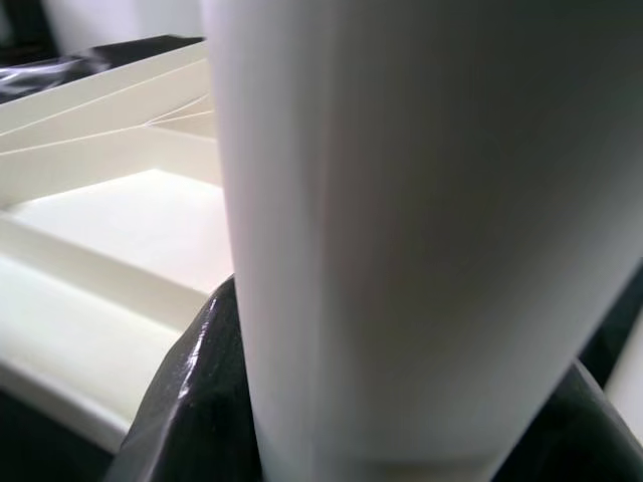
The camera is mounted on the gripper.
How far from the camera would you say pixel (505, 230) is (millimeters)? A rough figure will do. 50
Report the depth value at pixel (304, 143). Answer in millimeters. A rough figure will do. 51
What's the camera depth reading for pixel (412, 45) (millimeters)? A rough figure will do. 43
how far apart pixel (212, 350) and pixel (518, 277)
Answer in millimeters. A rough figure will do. 45
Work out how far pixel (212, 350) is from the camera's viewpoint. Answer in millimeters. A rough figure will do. 61
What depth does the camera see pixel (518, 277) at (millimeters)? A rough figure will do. 53
